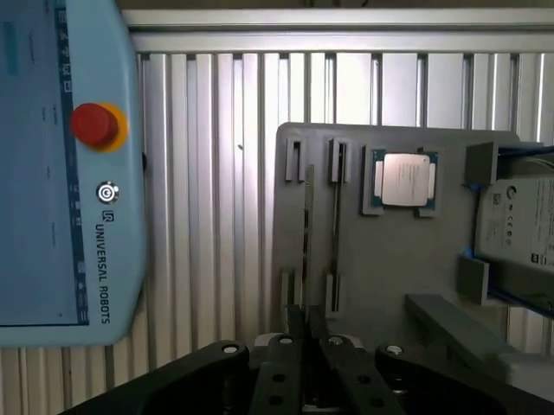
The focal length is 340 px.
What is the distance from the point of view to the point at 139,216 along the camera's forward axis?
0.871ft

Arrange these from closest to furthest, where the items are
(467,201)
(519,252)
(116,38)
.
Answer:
(519,252) < (116,38) < (467,201)

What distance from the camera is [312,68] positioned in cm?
29.4

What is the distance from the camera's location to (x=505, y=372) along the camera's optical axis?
0.530 ft

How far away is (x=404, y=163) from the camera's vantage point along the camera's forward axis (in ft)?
0.90

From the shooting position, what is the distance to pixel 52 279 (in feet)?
0.89

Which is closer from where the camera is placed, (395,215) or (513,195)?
(513,195)

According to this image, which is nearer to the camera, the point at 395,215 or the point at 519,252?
the point at 519,252

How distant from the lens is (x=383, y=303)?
0.29 meters

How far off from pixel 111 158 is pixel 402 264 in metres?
0.25

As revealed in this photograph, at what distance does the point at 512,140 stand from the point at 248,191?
232 millimetres

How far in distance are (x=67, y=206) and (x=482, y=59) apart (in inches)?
14.44

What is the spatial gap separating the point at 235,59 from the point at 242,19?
0.108ft

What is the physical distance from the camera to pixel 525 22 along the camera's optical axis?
0.29 meters

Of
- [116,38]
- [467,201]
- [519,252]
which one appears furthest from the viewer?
[467,201]

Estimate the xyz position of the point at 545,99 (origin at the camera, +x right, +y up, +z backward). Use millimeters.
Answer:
(233, 97, -292)

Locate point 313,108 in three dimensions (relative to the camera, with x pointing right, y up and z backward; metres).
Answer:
(0.032, 0.089, -0.295)

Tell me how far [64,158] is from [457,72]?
332mm

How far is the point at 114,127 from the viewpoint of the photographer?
24.7 cm

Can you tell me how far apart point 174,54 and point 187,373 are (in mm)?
285

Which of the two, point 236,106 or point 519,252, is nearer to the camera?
point 519,252

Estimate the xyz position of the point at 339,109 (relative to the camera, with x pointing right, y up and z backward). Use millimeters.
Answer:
(55, 89, -295)
